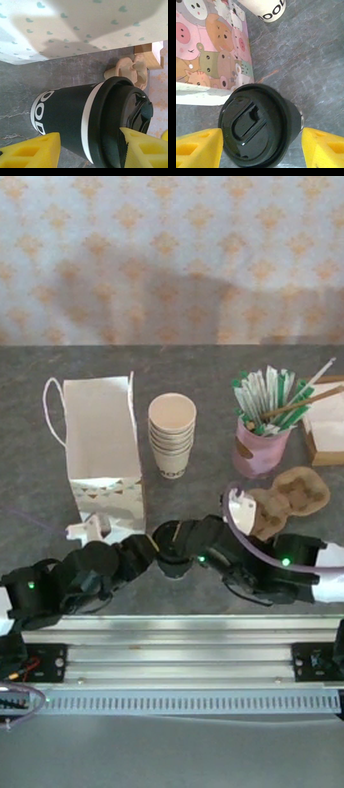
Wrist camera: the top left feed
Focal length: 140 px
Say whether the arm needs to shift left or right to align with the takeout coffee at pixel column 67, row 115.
Left.

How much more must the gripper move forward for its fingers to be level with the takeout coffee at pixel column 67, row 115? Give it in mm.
25 mm.

